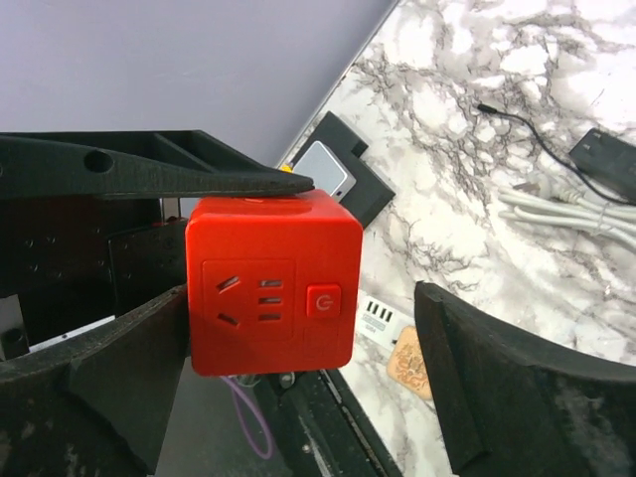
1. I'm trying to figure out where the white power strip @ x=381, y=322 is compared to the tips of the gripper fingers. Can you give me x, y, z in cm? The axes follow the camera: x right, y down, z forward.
(8.0, 8.1, 33.5)
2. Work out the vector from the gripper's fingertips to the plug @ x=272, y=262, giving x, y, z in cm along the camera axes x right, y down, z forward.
(-1.0, -1.2, -2.0)
